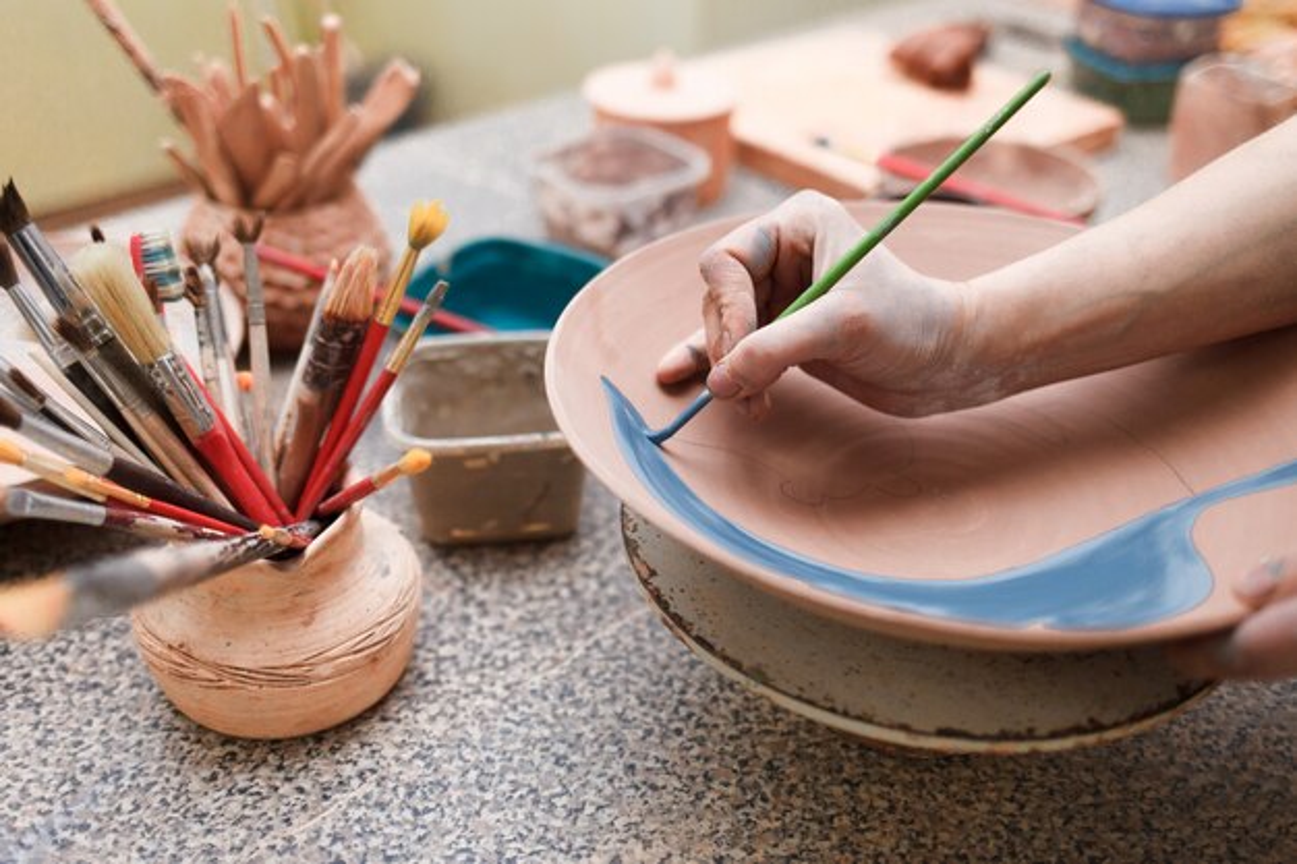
Prompt: If you stretched a string from the wooden cutting board located at (877, 110) straight to the small paint container located at (485, 442), how long would it be, in cm?
Response: 51.2 cm

Prompt: Let me know the length of the brush holder pot located at (291, 635). (in cm)
Response: Best guess, 10.4 cm.

Prompt: What's the range from the camera to the brush holder pot located at (291, 635), in cm?
Response: Approximately 65.5 cm.

